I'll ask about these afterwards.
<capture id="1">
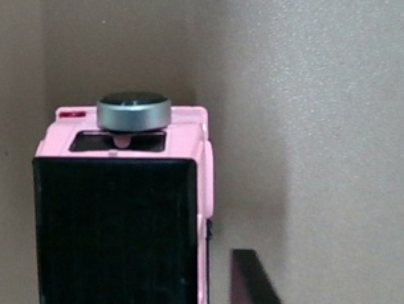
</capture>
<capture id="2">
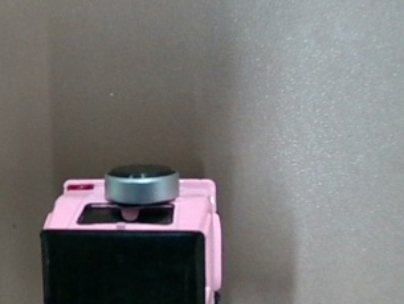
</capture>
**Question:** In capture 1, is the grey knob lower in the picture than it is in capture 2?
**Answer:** no

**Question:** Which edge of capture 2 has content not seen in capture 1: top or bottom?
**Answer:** top

